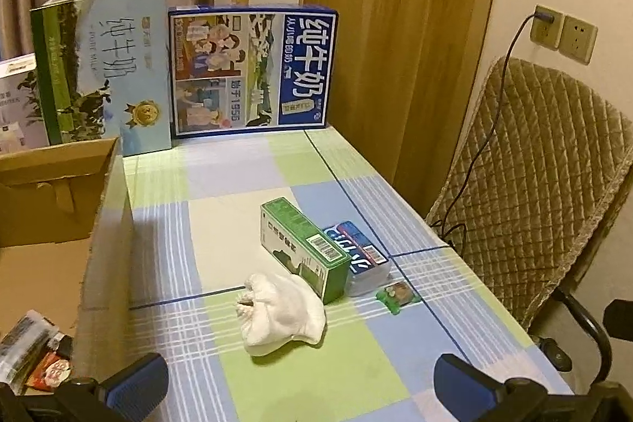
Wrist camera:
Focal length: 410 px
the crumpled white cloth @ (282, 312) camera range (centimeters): 34.6
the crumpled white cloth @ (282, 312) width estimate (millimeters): 83
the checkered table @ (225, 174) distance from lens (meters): 0.588
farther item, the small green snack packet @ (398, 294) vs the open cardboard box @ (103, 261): small green snack packet
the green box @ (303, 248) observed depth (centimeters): 40.0
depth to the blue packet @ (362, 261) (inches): 16.6
